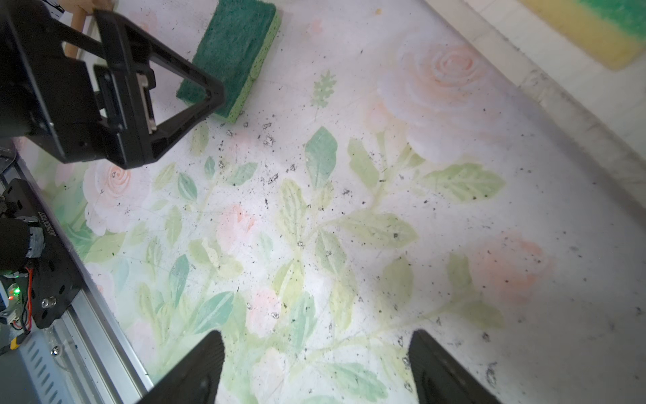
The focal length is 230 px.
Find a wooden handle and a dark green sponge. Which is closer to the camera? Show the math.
Wooden handle: pixel (79, 15), depth: about 31.7 cm
Dark green sponge: pixel (236, 41), depth: about 22.4 cm
Compare the depths: 22.4 < 31.7
Closer: dark green sponge
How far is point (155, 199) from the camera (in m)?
0.251
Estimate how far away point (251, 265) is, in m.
0.209
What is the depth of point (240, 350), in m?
0.200
